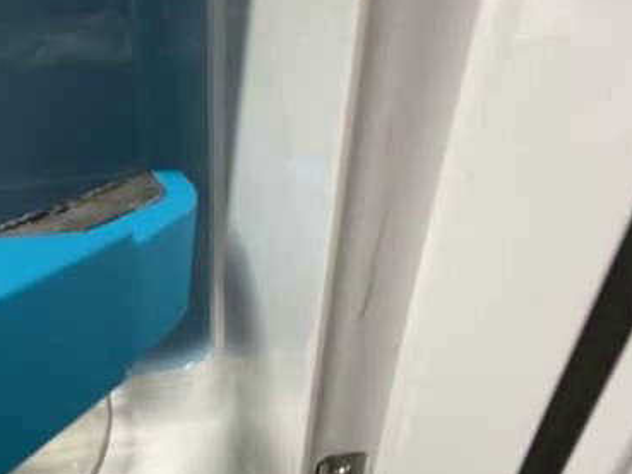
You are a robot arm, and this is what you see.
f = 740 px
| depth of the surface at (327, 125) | 12.6 cm |
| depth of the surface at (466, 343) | 12.5 cm |
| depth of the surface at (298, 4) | 13.0 cm |
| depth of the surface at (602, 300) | 10.2 cm |
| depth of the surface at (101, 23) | 29.4 cm |
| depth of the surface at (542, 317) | 11.1 cm |
